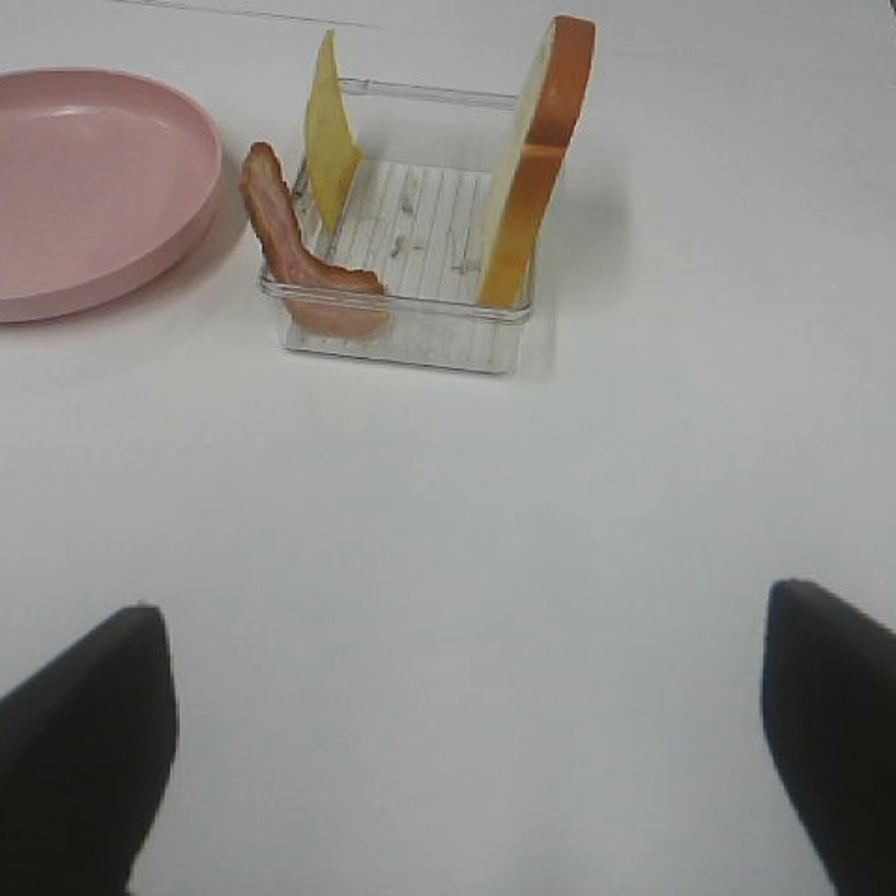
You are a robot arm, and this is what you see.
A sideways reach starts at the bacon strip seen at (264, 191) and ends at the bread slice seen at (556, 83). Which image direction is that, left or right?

Right

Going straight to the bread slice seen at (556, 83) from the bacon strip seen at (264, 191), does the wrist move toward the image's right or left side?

Right

